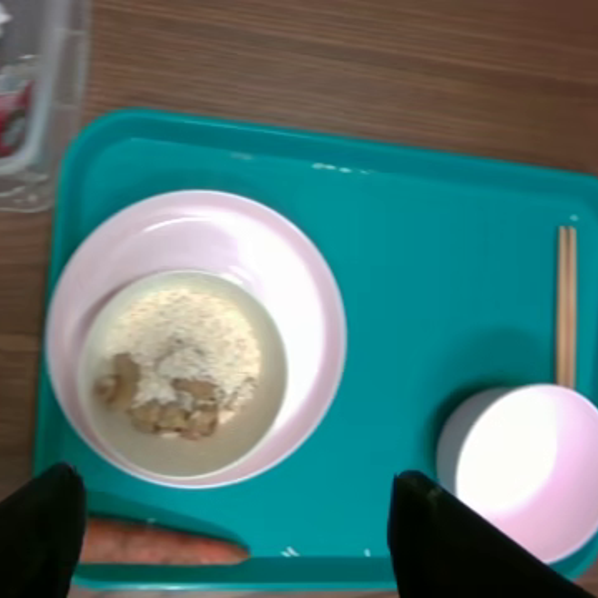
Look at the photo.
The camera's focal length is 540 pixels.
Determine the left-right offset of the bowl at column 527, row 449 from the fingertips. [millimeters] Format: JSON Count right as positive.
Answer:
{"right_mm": 208}
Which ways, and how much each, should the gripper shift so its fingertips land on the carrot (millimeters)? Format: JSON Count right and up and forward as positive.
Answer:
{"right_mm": -68, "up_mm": -209, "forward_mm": 162}
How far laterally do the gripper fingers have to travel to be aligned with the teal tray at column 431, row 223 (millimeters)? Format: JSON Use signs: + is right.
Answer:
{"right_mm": 137}
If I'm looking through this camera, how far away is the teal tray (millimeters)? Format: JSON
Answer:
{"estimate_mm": 386}
